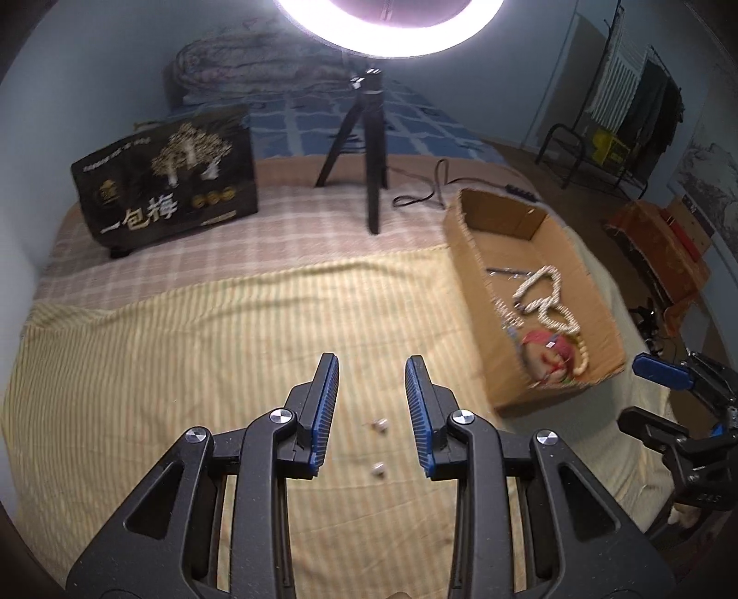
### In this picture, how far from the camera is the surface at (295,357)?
23.2 cm

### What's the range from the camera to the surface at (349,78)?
81.2 cm

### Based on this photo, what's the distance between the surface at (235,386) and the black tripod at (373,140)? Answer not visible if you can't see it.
29.1 cm

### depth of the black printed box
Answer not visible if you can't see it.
24.7 cm

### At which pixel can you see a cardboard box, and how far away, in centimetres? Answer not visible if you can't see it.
(466,240), 27.2 cm

